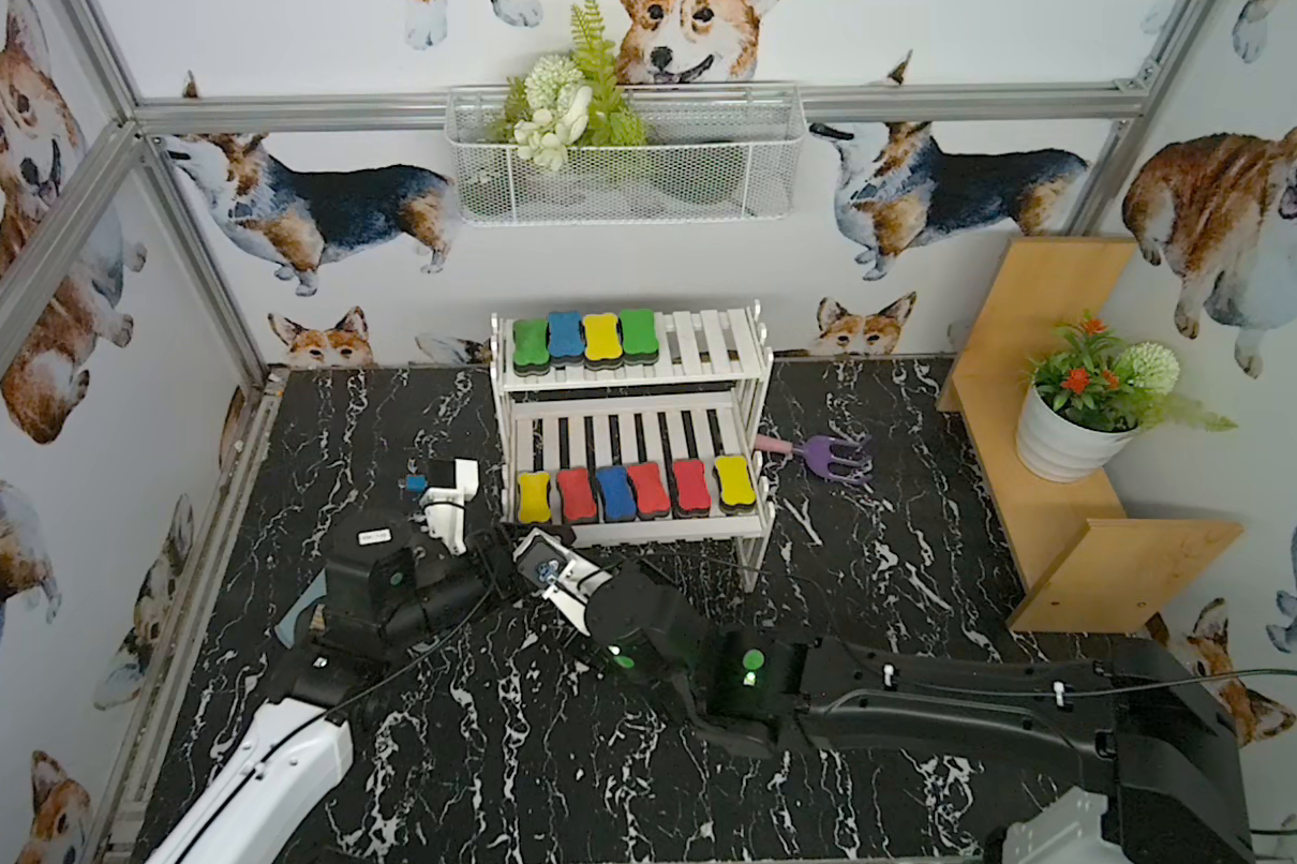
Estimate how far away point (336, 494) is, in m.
1.092
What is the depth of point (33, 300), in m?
0.744
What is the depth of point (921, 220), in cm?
110.3
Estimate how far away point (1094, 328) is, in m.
0.900
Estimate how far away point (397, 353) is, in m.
1.259
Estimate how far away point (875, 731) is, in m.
0.509
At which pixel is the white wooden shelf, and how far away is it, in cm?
(707, 377), 84.9 cm
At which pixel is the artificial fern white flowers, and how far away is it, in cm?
(561, 105), 80.3 cm
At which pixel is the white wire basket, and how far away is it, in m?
(701, 138), 0.955 m
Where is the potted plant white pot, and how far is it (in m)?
(1090, 392), 0.902 m
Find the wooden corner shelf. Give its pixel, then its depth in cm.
(1082, 565), 83.1 cm
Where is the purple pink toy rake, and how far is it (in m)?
(823, 451), 1.131 m
